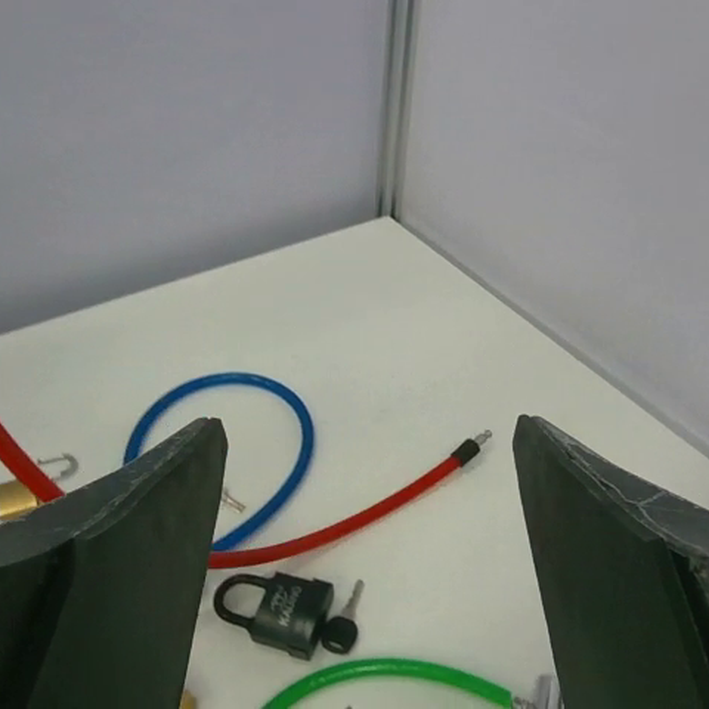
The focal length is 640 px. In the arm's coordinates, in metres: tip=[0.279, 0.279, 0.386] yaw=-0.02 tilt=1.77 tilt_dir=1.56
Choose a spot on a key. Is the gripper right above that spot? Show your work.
Key: pixel (338, 635)
Where the gripper would land: below the image
Offset right in the image ≈ -0.005 m
Offset up in the image ≈ 0.130 m
Image right, in the arm's axes = (cos(yaw), sin(yaw)) = (cos(-0.02), sin(-0.02)) = (1.000, -0.020)
Image up, in the arm's axes = (-sin(yaw), cos(yaw)) = (0.020, 1.000)
Move = offset right × image right + offset up × image up = -0.005 × (1.000, -0.020) + 0.130 × (0.020, 1.000) = (-0.002, 0.130) m
New position = tip + move = (0.279, 0.279) + (-0.002, 0.130) = (0.277, 0.409) m
Length of the move = √((-0.002)² + 0.130²) = 0.130 m
Lined up (within 0.02 m)? 0.130 ≥ 0.02, so no
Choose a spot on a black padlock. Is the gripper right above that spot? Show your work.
Black padlock: pixel (285, 624)
Where the gripper would land: below the image
Offset right in the image ≈ -0.045 m
Offset up in the image ≈ 0.128 m
Image right, in the arm's axes = (cos(yaw), sin(yaw)) = (cos(-0.02), sin(-0.02)) = (1.000, -0.020)
Image up, in the arm's axes = (-sin(yaw), cos(yaw)) = (0.020, 1.000)
Move = offset right × image right + offset up × image up = -0.045 × (1.000, -0.020) + 0.128 × (0.020, 1.000) = (-0.042, 0.129) m
New position = tip + move = (0.279, 0.279) + (-0.042, 0.129) = (0.237, 0.408) m
Length of the move = √((-0.042)² + 0.129²) = 0.136 m
Lined up (within 0.02 m)? 0.136 ≥ 0.02, so no
